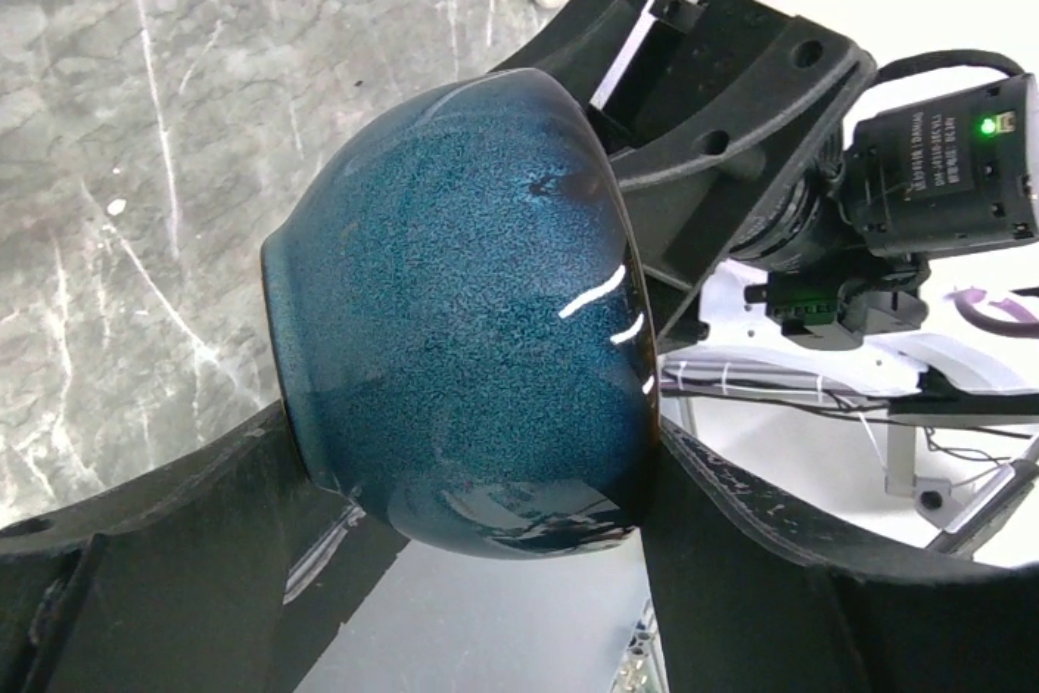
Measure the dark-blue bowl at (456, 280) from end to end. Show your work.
True size: about 9.3 cm
Edge pixels: (416, 98), (504, 557)
Size in pixels = sqrt((504 - 416)^2 + (557 - 98)^2) = 467 px
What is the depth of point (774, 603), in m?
0.07
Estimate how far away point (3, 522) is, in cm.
24.0
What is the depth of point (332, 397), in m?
0.12
